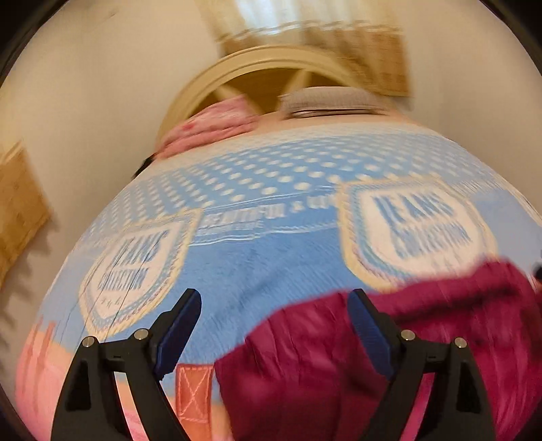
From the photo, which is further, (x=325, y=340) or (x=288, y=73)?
(x=288, y=73)

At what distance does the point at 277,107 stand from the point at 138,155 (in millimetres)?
1290

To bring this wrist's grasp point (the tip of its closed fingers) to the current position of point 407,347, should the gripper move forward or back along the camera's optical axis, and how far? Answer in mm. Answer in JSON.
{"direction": "back", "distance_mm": 75}

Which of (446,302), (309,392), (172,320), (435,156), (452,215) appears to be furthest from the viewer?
(435,156)

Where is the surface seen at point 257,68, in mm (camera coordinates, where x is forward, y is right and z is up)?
(1101, -106, 1138)

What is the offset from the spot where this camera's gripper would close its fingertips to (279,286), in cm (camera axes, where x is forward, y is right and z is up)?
(13.0, 0.8, -3.3)

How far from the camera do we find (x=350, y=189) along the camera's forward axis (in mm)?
405

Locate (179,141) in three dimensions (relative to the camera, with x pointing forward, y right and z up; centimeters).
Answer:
(100.0, -52.7, 51.2)

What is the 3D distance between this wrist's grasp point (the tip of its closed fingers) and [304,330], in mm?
83

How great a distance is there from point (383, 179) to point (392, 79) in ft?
4.384

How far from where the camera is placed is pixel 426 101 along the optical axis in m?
1.130

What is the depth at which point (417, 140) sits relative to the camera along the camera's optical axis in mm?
599

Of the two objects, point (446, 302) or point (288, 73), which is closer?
point (446, 302)

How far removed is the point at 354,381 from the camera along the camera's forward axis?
0.134 m

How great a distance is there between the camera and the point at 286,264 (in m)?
0.285

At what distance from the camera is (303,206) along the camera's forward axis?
389 mm

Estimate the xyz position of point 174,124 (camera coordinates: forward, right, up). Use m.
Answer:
(1.346, -0.781, 0.858)

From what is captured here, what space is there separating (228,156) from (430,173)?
0.664m

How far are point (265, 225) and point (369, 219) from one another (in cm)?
18.0

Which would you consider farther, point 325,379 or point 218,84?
point 218,84

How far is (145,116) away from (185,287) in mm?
1746

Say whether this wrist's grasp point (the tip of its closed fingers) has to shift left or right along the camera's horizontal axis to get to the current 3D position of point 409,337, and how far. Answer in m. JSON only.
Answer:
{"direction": "right", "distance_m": 0.053}

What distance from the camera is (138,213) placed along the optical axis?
54.3 cm

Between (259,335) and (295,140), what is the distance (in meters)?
0.710

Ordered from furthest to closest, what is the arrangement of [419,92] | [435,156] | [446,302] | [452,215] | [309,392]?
[419,92] > [435,156] > [452,215] > [446,302] > [309,392]

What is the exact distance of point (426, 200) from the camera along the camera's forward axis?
1.102ft

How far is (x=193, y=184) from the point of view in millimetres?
597
